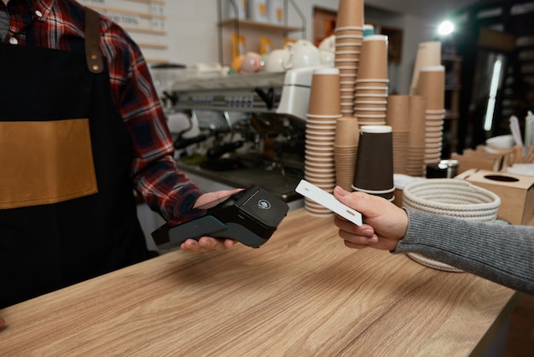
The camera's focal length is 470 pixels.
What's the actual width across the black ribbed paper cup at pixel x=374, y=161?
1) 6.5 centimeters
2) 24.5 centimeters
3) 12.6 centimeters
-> 1
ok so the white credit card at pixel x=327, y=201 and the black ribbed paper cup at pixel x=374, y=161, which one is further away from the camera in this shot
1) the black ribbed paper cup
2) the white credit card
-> 1
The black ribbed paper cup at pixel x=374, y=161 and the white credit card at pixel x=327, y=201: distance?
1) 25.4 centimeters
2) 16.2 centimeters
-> 1
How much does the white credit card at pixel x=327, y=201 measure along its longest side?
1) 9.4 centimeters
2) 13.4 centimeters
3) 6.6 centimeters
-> 1
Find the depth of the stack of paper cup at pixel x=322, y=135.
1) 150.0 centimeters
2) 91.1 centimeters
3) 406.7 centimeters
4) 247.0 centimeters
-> 2
